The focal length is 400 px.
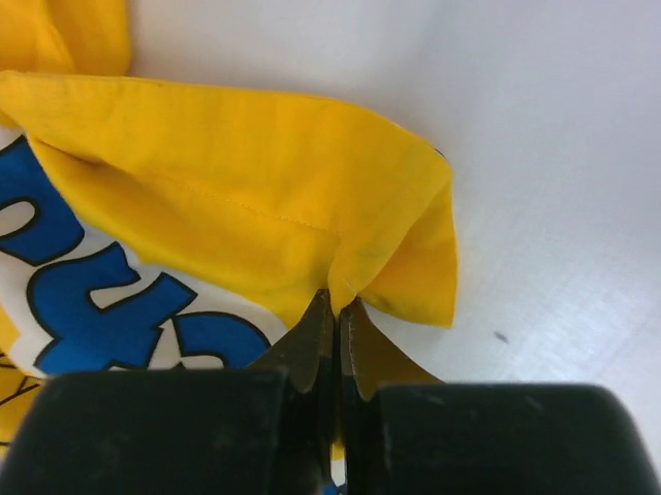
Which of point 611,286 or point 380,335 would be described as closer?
point 380,335

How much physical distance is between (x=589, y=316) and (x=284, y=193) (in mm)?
108

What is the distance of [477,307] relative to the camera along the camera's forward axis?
13.8 centimetres

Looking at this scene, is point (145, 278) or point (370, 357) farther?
point (145, 278)

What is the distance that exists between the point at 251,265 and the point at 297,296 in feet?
0.067

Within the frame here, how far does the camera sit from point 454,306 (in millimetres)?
138

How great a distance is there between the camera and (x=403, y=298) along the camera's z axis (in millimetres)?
138

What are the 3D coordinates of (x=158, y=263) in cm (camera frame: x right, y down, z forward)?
(-6.8, 0.6, 15.3)

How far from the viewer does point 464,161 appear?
0.410 ft

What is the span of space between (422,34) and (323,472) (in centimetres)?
11.7

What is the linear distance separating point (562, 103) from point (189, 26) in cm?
12.3

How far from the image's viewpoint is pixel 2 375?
0.554ft

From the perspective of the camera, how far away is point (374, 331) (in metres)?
0.102

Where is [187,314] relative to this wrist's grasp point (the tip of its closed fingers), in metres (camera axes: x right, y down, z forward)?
(-0.057, 0.006, 0.002)

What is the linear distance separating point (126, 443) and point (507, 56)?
12.6cm

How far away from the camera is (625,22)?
0.340 feet

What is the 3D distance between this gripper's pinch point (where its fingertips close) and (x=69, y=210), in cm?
10.9

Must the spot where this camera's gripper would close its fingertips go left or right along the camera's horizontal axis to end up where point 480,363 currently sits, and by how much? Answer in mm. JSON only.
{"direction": "right", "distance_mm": 51}

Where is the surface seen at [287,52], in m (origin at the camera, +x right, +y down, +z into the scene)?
(-0.016, -0.064, 0.131)

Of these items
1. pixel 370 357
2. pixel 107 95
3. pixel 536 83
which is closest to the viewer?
pixel 370 357

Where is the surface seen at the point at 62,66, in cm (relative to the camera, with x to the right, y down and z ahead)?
(-10.0, -6.6, 14.6)

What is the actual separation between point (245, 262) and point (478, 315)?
0.085 m

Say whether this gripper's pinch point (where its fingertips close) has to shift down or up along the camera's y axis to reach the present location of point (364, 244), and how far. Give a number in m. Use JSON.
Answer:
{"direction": "up", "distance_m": 0.020}

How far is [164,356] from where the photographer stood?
14.2 cm

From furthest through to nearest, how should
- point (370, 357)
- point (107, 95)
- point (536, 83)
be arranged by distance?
point (107, 95) → point (536, 83) → point (370, 357)

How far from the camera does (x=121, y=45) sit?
0.146 meters

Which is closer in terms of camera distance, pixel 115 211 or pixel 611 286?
pixel 611 286
